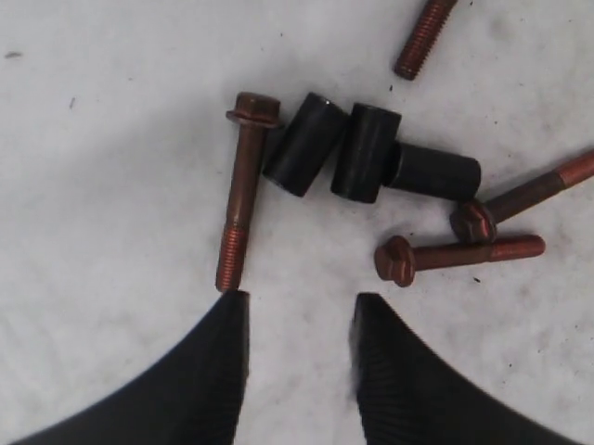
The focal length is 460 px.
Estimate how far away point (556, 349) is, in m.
0.221
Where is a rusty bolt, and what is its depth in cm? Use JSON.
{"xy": [433, 16], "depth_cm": 16.0}
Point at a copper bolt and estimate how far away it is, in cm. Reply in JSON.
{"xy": [254, 113], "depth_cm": 15.2}
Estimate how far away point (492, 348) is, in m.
0.214
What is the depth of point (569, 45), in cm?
18.3
